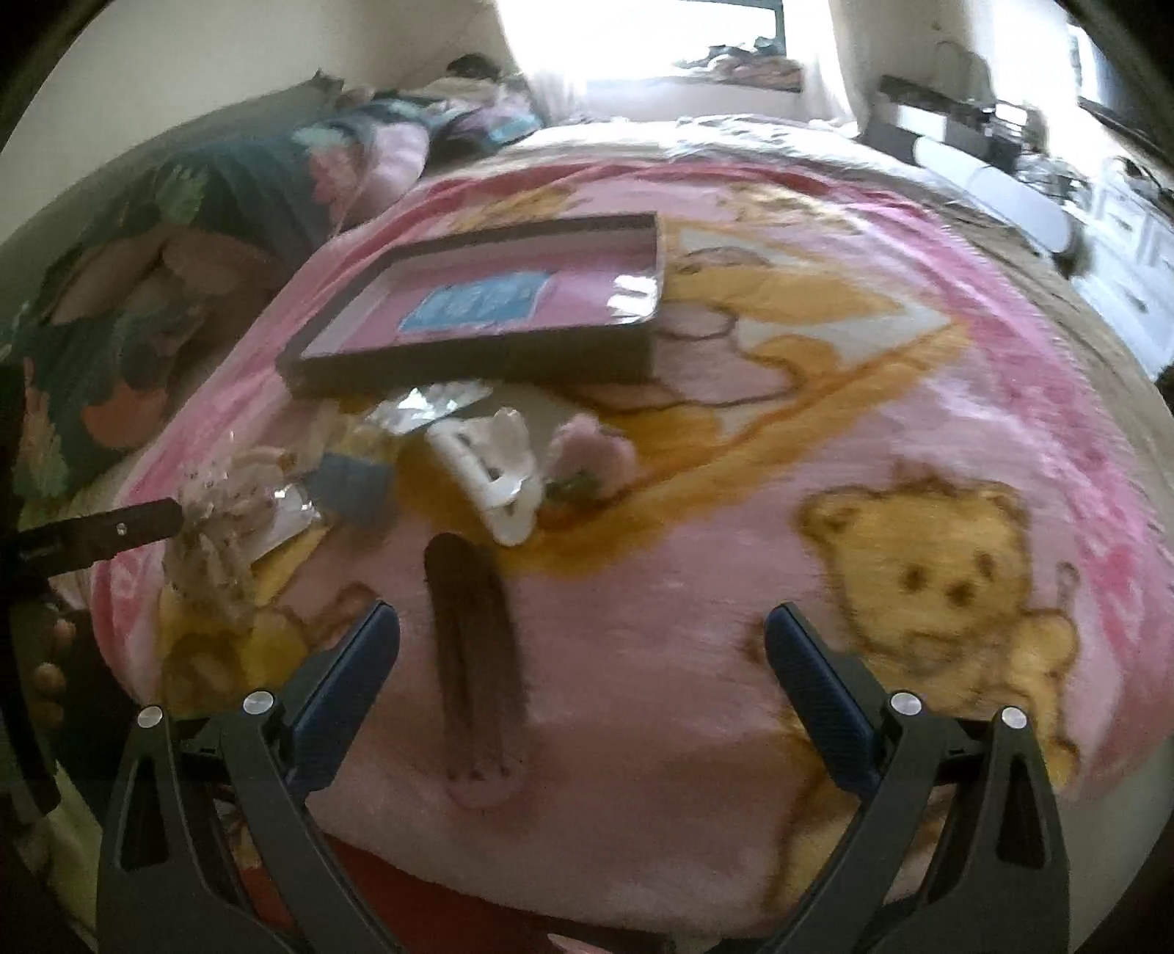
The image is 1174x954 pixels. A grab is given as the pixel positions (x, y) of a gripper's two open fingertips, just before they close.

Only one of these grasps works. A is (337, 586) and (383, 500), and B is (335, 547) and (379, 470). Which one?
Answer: B

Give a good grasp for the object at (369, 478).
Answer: [[307, 509], [426, 488]]

